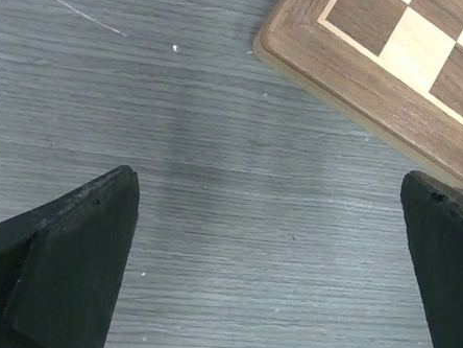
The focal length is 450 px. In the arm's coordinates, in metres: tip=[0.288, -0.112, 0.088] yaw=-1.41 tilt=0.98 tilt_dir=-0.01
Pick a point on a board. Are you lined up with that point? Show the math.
Board: at (440, 23)
Spot straight below the gripper: (235, 174)
Error right in the picture ≈ 0.096 m
Error up in the picture ≈ 0.074 m
Picture right, in the arm's axes = (cos(yaw), sin(yaw)) = (cos(-1.41), sin(-1.41)) = (0.160, -0.987)
Picture up, in the arm's axes = (-sin(yaw), cos(yaw)) = (0.987, 0.160)
Move = error right * picture right + error up * picture up = 0.096 * (0.160, -0.987) + 0.074 * (0.987, 0.160) = (0.088, -0.083) m
New position = tip + move = (0.288, -0.112) + (0.088, -0.083) = (0.376, -0.195) m
Length of the move = sqrt(0.088^2 + (-0.083)^2) = 0.121 m
Lined up (within 0.02 m)? 0.121 >= 0.02, so no
